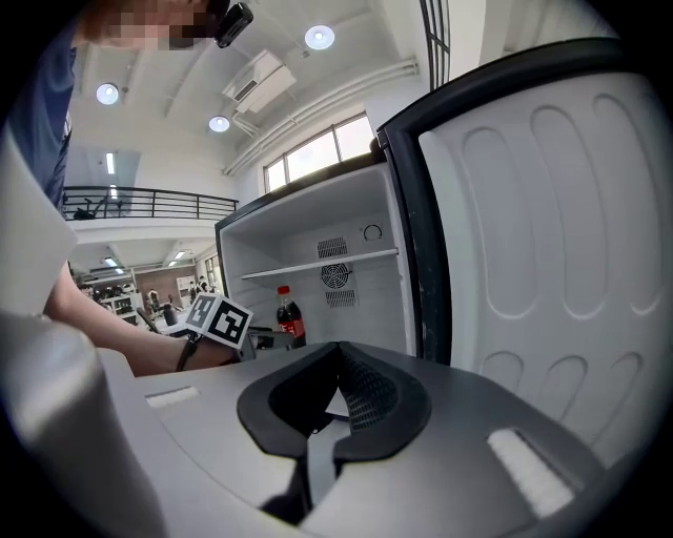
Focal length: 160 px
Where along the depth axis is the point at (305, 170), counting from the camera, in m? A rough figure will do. ~3.70 m
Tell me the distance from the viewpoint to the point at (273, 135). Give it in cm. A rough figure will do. ~331 cm
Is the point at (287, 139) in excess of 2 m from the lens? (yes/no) yes
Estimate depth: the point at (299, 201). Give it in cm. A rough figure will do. ~25 cm
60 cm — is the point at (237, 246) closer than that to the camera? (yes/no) yes
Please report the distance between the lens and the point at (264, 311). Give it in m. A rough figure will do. ~0.40 m
